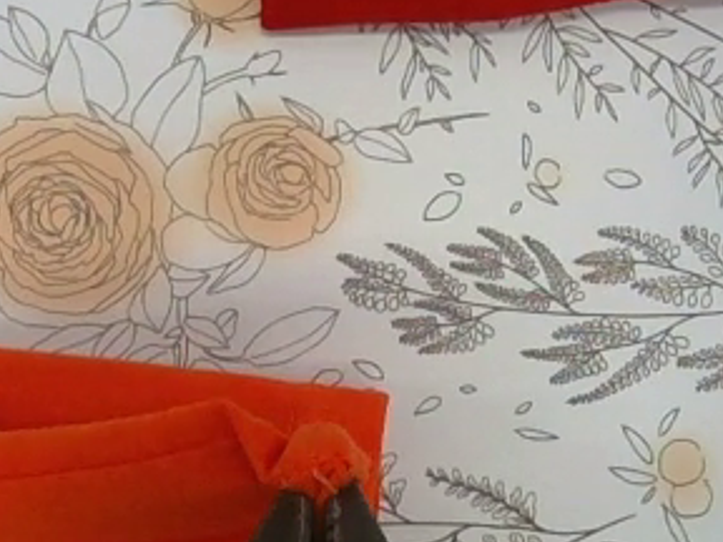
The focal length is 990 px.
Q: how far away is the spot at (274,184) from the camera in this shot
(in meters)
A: 0.196
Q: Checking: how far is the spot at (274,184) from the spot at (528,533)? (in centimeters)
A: 8.8
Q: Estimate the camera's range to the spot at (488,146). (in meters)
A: 0.205
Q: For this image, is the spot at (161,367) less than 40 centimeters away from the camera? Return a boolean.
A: true
